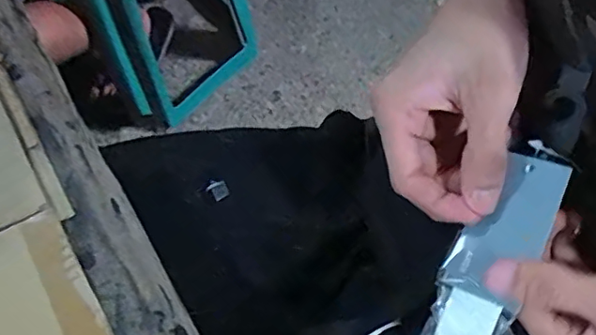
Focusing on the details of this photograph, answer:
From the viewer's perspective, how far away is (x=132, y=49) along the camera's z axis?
121.6 centimetres

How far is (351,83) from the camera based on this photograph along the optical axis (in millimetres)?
1379

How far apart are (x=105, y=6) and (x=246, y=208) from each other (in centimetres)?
76.5

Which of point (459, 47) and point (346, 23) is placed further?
point (346, 23)

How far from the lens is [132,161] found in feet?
1.679

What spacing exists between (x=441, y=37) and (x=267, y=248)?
9.16 inches

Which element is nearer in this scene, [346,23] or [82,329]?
[82,329]

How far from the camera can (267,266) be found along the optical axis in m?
0.443

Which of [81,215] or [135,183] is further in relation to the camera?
[135,183]

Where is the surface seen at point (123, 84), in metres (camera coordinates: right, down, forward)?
(-0.372, -0.176, 1.269)

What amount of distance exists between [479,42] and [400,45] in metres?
1.234

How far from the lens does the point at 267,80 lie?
4.483ft

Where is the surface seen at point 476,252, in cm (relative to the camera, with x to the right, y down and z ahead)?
(8.7, 4.1, 26.8)

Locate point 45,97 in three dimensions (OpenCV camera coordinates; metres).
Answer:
(-0.182, -0.050, 0.434)

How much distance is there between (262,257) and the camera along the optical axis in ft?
1.458

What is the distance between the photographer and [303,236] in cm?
43.9

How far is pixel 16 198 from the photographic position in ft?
1.249

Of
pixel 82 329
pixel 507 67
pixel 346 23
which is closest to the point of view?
pixel 507 67

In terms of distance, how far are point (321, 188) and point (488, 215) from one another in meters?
0.193

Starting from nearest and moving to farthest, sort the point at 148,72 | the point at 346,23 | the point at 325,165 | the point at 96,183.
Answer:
1. the point at 96,183
2. the point at 325,165
3. the point at 148,72
4. the point at 346,23

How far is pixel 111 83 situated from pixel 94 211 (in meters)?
0.938

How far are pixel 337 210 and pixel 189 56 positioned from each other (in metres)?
1.070

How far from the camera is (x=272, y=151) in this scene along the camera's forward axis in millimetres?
480
